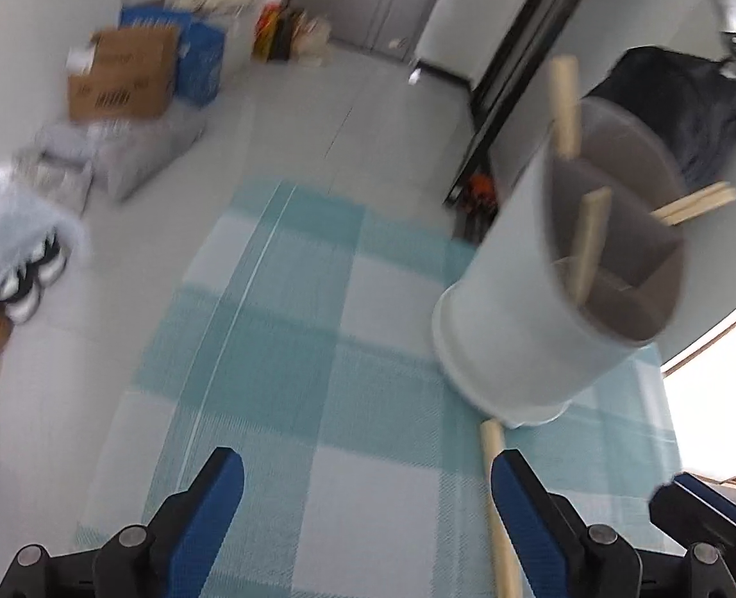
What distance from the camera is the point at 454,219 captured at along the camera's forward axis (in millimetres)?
1135

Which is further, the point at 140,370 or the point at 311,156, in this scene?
the point at 311,156

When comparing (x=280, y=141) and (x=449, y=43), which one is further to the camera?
(x=449, y=43)

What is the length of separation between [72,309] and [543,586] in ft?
2.63

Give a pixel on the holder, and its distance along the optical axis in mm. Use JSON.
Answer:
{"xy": [546, 304], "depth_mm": 165}

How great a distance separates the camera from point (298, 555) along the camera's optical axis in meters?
0.15

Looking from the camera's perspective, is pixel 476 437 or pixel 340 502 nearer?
pixel 340 502

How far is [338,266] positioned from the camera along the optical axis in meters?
0.27

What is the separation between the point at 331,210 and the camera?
30.6 cm

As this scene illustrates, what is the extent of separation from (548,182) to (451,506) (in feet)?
0.56

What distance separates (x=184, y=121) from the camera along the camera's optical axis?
913 millimetres

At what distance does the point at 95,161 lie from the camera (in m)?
0.74

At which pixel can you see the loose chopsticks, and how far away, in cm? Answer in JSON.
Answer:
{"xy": [504, 566], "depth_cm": 16.8}

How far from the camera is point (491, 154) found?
54.71 inches

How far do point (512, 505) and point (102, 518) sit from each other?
168mm

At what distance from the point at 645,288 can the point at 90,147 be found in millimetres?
1044

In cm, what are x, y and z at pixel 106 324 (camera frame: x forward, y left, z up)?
(60.7, 47.6, -3.0)

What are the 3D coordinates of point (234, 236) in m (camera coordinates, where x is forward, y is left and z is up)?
(0.256, 0.090, 0.044)

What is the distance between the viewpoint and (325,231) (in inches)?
11.38
